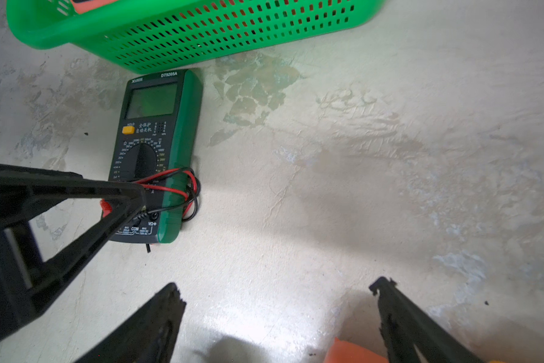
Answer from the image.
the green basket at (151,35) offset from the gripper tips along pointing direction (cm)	17.1
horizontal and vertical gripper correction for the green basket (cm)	left: 12.4 and up: 11.7
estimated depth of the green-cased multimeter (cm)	21.5
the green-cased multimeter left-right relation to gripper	left
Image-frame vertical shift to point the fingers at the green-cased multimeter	up
